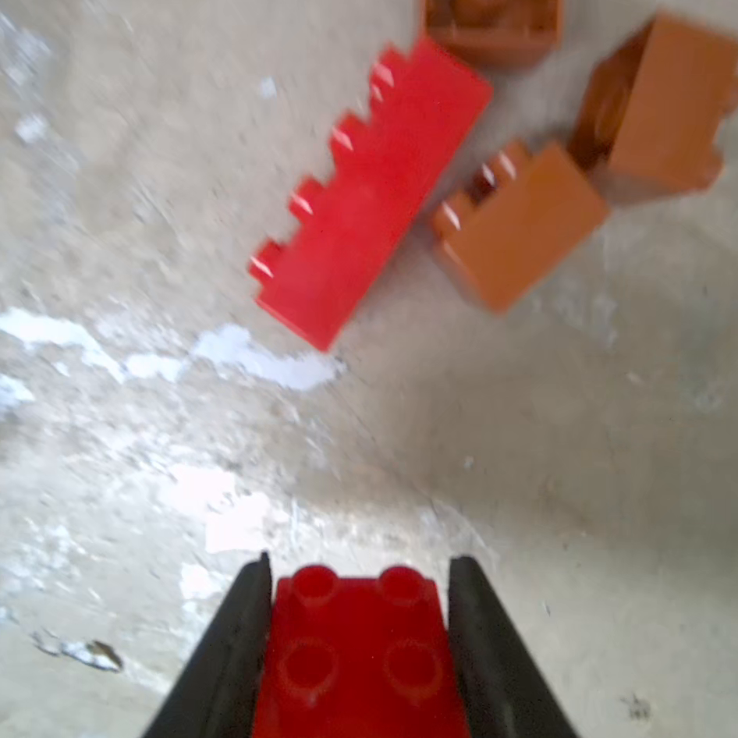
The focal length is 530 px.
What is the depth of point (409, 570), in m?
0.095
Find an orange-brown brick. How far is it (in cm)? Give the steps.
Position in the image: (509, 226)
Opposite edges: (453, 275), (576, 165)
Span in the image = sqrt((576 - 453)^2 + (275 - 165)^2) = 165 px
Actual span ≈ 3.3 cm
Distance = focal length * actual span / span in the image = 530 * 3.3 / 165 = 10.6 cm
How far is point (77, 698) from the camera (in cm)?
15.1
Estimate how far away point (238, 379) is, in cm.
14.5
